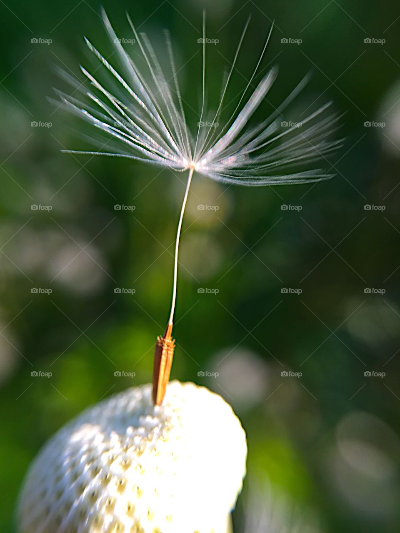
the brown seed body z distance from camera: 2.6 centimeters
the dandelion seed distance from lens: 3.1 centimeters
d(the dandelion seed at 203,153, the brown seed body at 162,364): 1.1 centimeters
